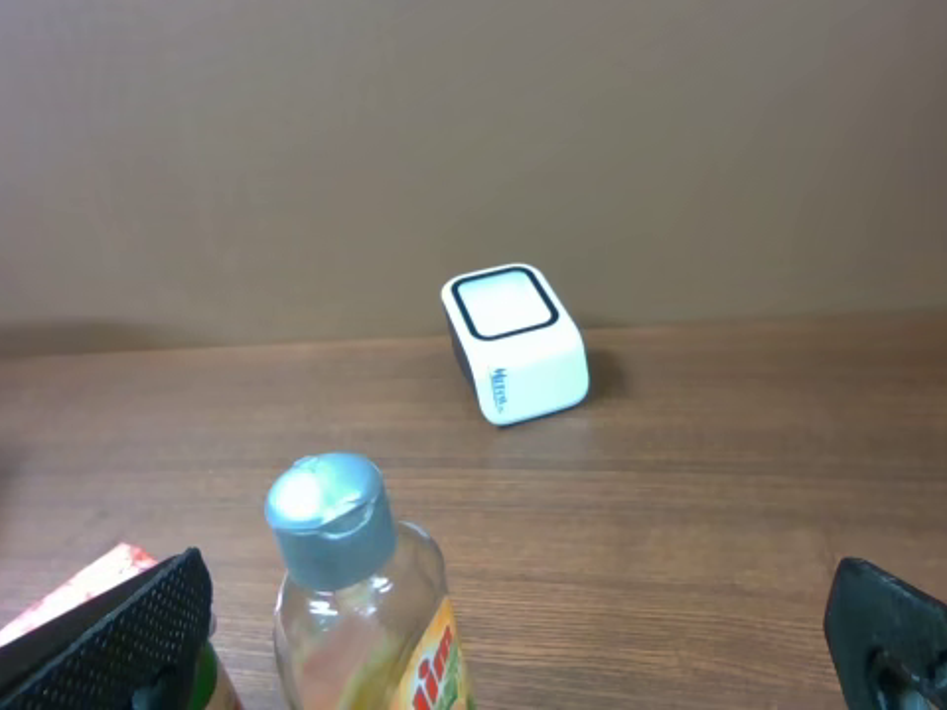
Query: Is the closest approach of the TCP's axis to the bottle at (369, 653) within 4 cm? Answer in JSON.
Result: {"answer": false}
